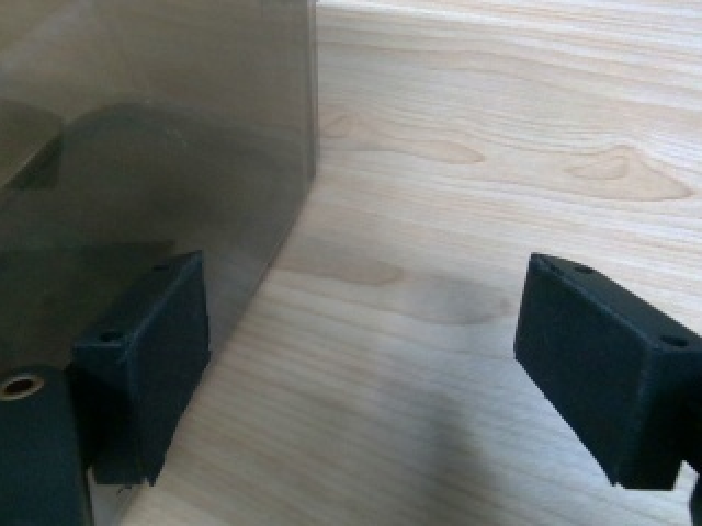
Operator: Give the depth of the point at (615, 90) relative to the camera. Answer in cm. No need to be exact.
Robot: 19 cm
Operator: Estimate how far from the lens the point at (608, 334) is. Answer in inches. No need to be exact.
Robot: 3 in
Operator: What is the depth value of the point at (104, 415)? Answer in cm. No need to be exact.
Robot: 6 cm
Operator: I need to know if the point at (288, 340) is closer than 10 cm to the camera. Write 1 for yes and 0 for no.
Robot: 0
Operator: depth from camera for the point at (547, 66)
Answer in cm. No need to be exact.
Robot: 21 cm
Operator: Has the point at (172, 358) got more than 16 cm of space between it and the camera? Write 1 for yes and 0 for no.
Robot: 0
